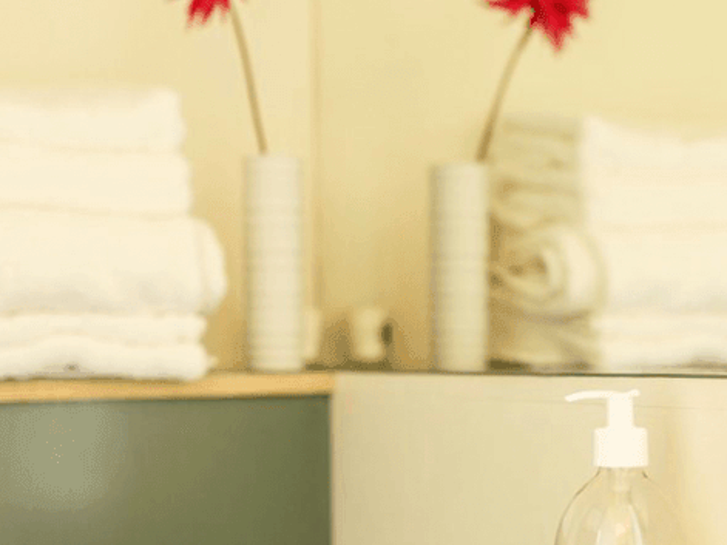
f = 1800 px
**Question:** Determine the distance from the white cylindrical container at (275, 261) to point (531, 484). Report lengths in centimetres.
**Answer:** around 39.5 cm

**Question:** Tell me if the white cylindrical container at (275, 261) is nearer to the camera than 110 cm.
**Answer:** no

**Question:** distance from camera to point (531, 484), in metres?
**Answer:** around 1.204 m

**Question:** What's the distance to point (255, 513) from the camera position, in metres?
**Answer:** around 1.459 m

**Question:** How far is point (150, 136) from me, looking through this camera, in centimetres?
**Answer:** around 139.5 cm

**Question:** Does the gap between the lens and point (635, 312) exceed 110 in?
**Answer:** no

